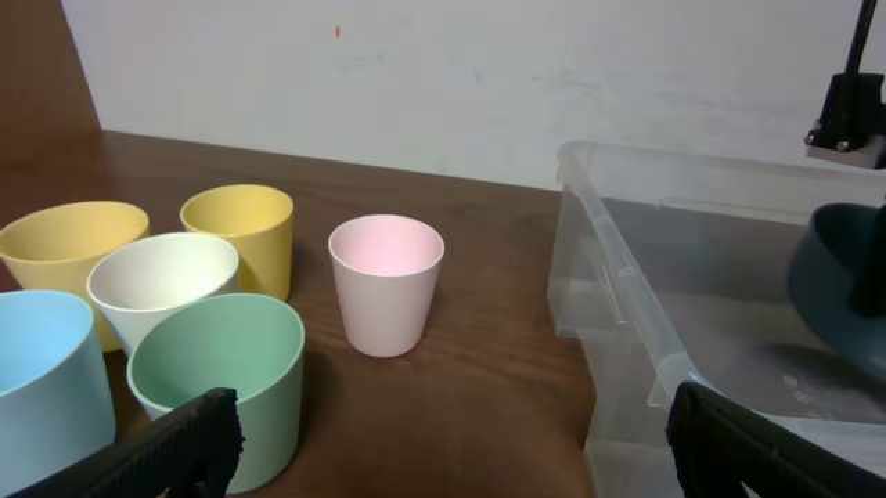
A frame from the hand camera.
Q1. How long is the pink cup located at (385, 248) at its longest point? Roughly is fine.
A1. about 0.10 m

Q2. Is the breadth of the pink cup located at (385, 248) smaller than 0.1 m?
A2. yes

